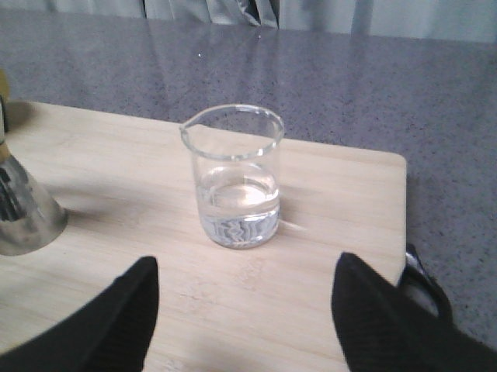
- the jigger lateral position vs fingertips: left: 11.3 cm
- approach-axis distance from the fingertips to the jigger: 8.3 cm
